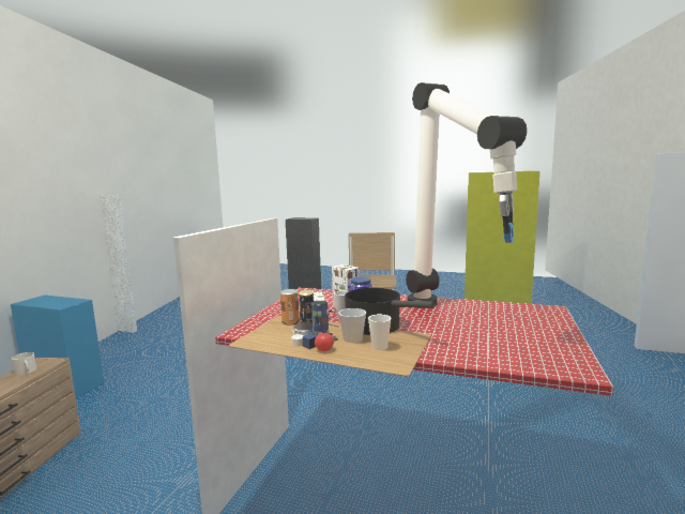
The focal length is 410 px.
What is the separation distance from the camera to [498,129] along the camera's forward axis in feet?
3.799

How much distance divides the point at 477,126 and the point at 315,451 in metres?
1.671

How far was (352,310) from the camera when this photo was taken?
4.537ft

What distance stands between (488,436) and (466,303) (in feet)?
2.843

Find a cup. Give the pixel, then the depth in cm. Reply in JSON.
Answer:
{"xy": [379, 331], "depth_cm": 124.7}

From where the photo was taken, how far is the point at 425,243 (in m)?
1.633

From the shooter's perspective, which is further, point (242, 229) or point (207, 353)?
point (242, 229)

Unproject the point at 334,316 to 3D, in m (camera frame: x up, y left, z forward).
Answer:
(-0.234, 0.032, 1.600)

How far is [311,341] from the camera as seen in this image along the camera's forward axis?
128.9 centimetres

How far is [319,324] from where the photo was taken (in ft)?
4.314

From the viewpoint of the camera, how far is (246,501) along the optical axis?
1.721 meters

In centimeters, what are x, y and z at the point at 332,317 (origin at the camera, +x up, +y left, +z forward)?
(-23.6, 4.0, 158.8)

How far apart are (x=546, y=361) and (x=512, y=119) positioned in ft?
2.319

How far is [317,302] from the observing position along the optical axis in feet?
4.345

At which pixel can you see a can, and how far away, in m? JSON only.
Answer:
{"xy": [305, 305], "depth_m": 1.436}

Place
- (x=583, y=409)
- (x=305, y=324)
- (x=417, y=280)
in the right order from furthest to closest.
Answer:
(x=583, y=409), (x=417, y=280), (x=305, y=324)

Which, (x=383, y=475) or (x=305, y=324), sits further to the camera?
(x=383, y=475)

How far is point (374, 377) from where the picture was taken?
2770mm

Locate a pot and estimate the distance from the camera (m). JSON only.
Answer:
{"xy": [382, 307], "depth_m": 1.373}

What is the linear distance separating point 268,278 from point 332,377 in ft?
3.709
